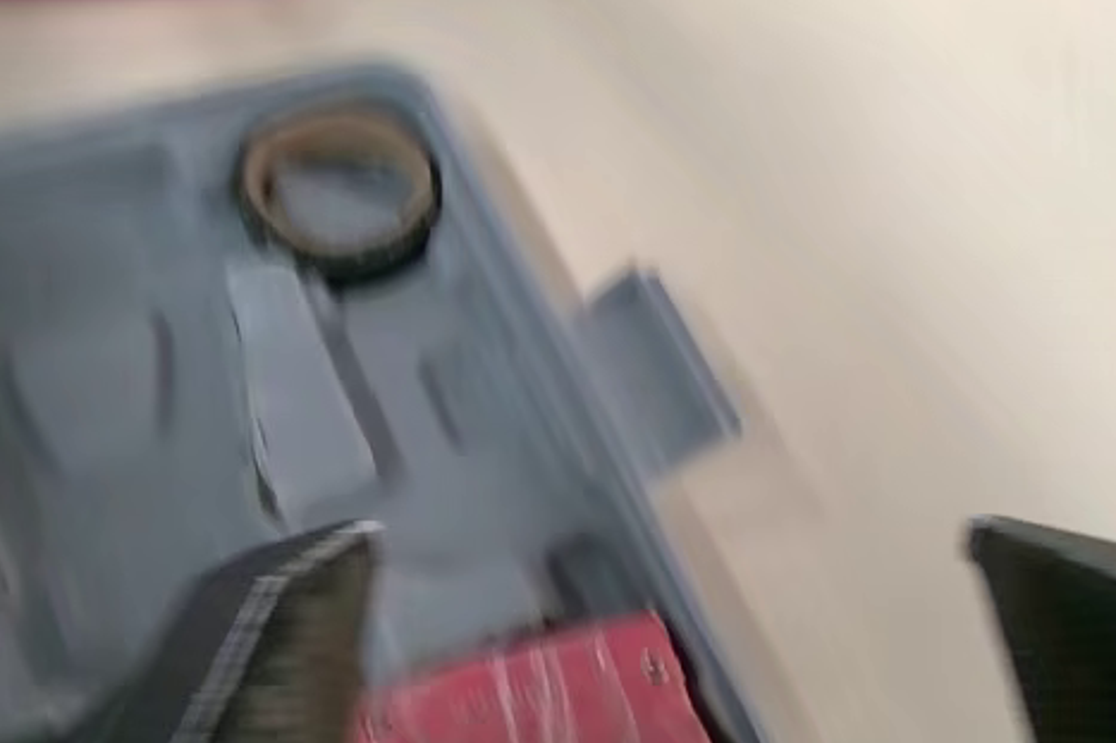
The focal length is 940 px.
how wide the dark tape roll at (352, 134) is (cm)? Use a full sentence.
Measured across, the dark tape roll at (352, 134) comes to 4.0 centimetres.

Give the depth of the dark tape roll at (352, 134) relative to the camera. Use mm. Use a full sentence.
From the lens, the dark tape roll at (352, 134) is about 201 millimetres away.

